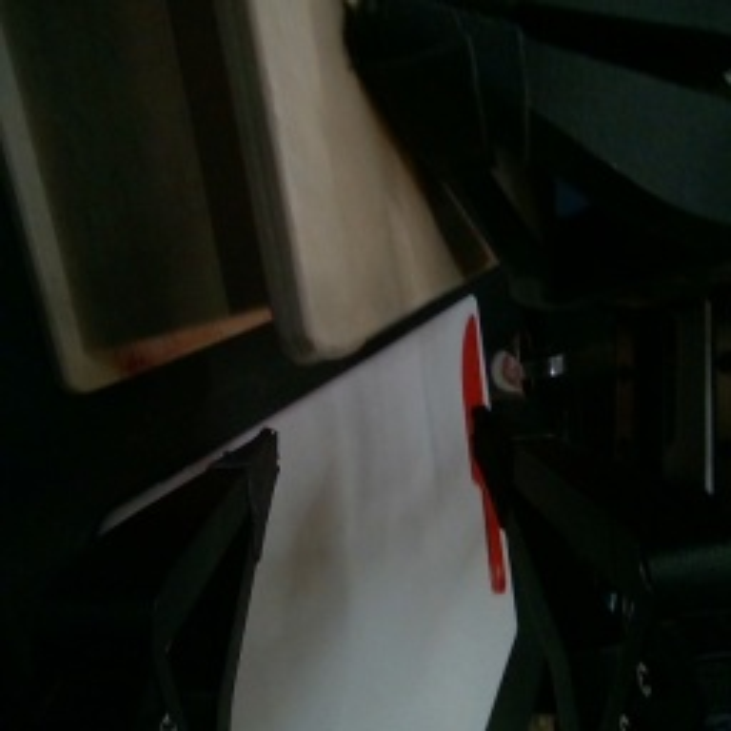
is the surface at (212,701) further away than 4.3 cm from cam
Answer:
Yep
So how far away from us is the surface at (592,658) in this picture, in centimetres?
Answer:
10.0
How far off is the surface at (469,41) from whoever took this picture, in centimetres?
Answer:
9.0
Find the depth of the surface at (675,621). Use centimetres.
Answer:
7.1
